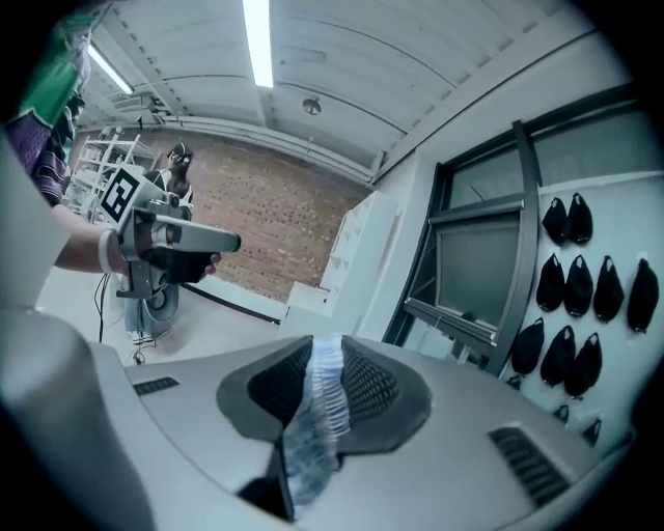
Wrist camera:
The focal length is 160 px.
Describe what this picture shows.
A wide-angle view from a gripper holding a pale striped cloth in a room with a brick wall, a dark-framed window and black items hung on a white panel, while a person at the left holds another device with a square black-and-white marker.

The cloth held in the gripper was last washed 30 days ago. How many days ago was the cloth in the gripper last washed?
30 days ago

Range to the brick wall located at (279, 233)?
Approximately 7.5 ft.

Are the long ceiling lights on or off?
They are on.

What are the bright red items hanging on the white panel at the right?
The items hanging on the white panel are black, not red.

